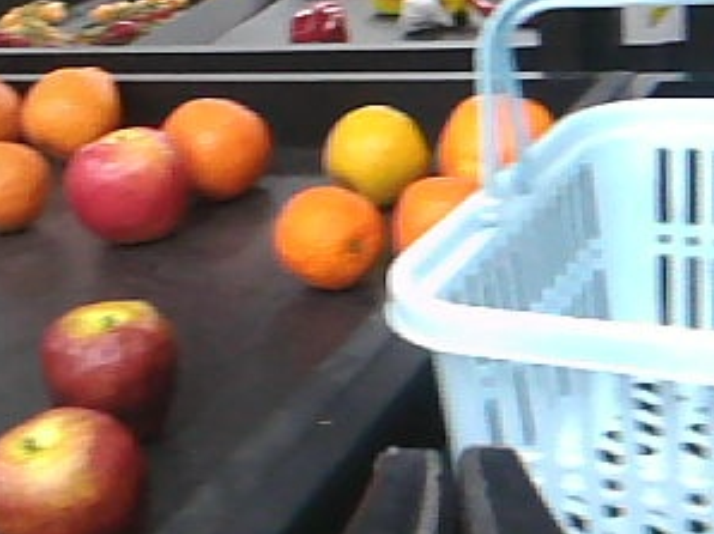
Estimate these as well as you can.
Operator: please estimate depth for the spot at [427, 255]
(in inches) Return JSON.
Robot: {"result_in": 20}
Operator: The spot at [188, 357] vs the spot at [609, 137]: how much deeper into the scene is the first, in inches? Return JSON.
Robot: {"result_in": 5}
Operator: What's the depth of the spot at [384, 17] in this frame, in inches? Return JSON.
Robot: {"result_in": 65}
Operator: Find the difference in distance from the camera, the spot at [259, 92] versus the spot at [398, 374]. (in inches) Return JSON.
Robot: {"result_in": 23}
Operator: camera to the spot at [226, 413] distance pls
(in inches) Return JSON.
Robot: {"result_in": 28}
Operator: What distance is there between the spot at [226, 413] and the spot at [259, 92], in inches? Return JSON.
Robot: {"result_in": 21}
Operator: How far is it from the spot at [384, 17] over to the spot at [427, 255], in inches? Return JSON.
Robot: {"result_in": 48}
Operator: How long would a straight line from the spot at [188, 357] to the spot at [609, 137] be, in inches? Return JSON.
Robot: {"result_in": 12}
